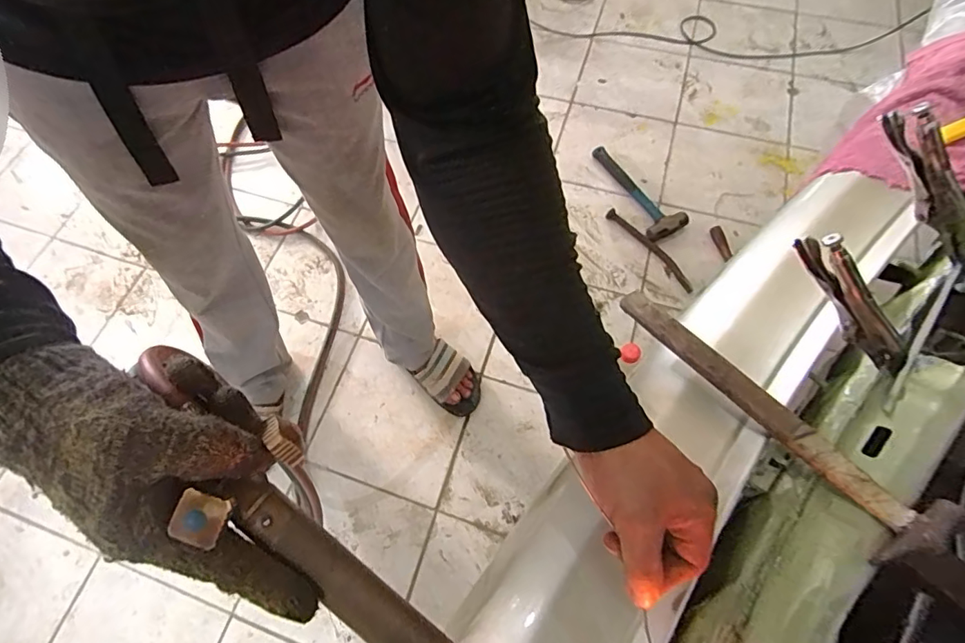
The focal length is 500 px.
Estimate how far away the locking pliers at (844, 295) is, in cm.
39.7
